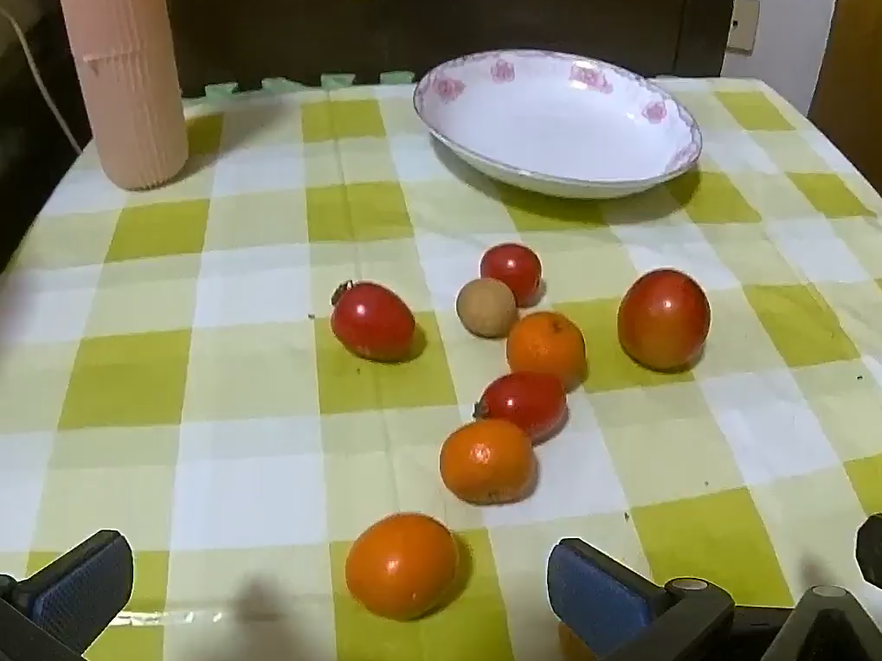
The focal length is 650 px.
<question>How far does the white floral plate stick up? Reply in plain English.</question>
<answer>In this pose, the height of the white floral plate is 3.5 centimetres.</answer>
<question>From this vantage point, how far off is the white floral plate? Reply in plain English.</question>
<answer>In this image, the depth of the white floral plate is roughly 39.3 centimetres.</answer>
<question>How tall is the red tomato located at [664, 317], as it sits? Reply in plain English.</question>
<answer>The red tomato located at [664, 317] stands 3.9 centimetres high.</answer>
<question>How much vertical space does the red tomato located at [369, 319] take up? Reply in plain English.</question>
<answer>In this pose, the height of the red tomato located at [369, 319] is 2.6 centimetres.</answer>
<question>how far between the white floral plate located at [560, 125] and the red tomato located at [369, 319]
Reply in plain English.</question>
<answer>The vector from the white floral plate located at [560, 125] to the red tomato located at [369, 319] has a length of 24.4 centimetres.</answer>
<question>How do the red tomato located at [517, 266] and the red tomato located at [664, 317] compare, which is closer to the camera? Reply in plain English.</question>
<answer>When the red tomato located at [517, 266] and the red tomato located at [664, 317] are compared by distance to the camera, the closer is the red tomato located at [664, 317].</answer>
